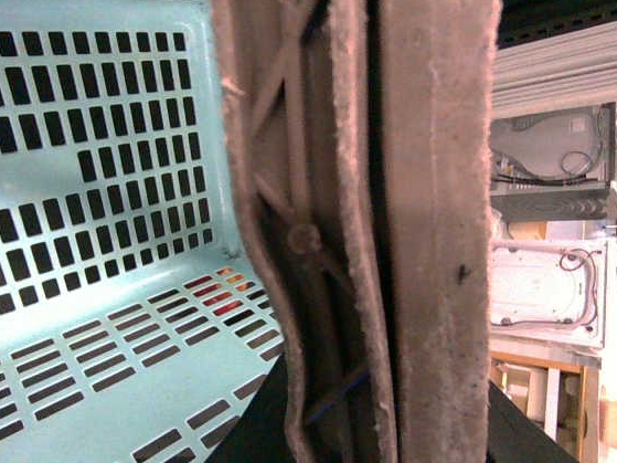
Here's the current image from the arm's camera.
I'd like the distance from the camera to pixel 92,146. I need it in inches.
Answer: 11.6
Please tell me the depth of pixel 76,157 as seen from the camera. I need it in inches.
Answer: 11.4
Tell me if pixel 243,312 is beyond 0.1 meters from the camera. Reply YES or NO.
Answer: YES
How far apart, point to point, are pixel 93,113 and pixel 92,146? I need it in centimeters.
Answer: 2.1
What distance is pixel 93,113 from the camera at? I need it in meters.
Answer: 0.288
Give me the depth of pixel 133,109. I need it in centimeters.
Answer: 30.2
